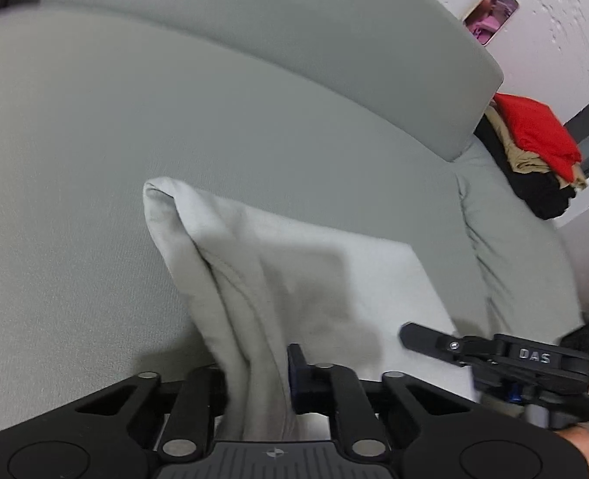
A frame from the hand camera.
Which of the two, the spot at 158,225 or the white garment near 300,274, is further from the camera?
Of the pair the spot at 158,225 and the white garment near 300,274, the one farther out is the white garment near 300,274.
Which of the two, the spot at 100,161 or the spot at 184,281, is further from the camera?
Of the pair the spot at 100,161 and the spot at 184,281, the one farther out is the spot at 100,161.
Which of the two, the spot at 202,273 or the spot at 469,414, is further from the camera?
Of the pair the spot at 202,273 and the spot at 469,414, the one farther out is the spot at 202,273.
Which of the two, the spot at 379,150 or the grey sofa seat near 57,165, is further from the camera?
Of the pair the spot at 379,150 and the grey sofa seat near 57,165, the one farther out is the spot at 379,150.
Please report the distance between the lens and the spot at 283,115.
The depth of the spot at 283,115 is 32.0 centimeters.
